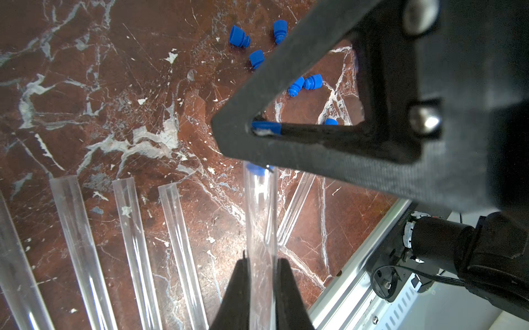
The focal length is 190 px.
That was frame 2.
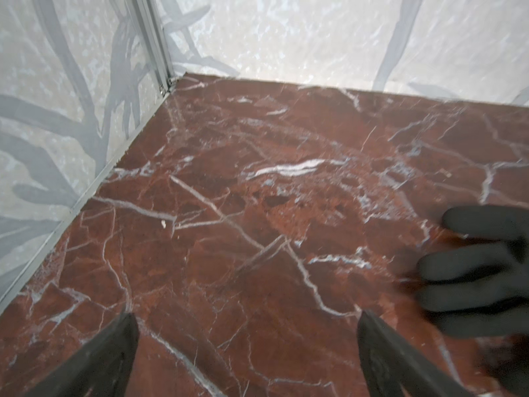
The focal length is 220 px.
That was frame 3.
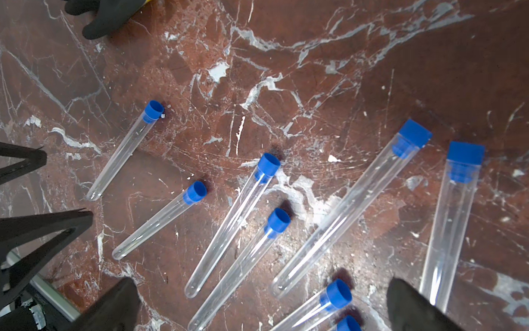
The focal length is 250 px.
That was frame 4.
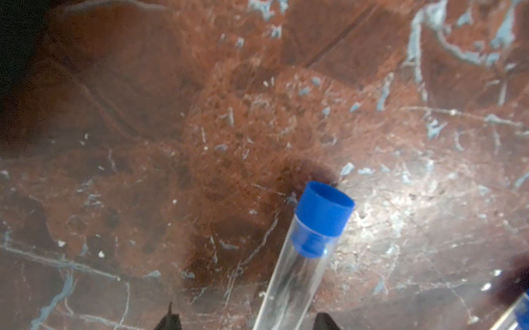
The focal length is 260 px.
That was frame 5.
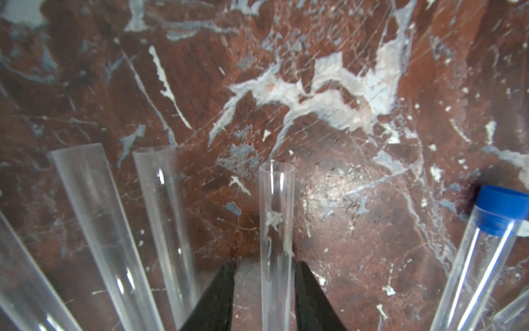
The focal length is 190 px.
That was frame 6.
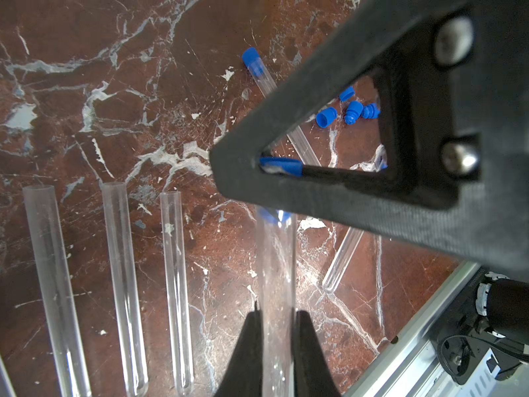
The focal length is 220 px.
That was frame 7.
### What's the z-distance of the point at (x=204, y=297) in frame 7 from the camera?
Around 19.3 cm

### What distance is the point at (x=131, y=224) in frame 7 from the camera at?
Around 18.4 cm

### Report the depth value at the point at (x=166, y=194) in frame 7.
Around 19.2 cm

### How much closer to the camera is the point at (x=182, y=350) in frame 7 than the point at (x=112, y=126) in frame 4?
10.0 cm

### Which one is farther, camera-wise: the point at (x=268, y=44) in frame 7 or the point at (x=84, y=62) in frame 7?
The point at (x=268, y=44) in frame 7

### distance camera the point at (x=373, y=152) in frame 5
Around 8.4 cm

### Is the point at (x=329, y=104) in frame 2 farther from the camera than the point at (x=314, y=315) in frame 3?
Yes

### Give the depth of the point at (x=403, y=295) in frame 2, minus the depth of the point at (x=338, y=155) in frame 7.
5.2 cm

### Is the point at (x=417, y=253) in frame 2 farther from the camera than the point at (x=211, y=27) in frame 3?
No

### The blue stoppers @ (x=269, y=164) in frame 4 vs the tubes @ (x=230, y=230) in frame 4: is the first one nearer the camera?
Yes

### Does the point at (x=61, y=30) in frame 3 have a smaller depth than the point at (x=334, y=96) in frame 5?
No

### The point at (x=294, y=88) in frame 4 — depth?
Around 18.7 cm

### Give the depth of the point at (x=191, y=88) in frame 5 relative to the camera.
Around 7.8 cm

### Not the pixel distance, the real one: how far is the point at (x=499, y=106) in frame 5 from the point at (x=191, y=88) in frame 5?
Around 9.0 cm

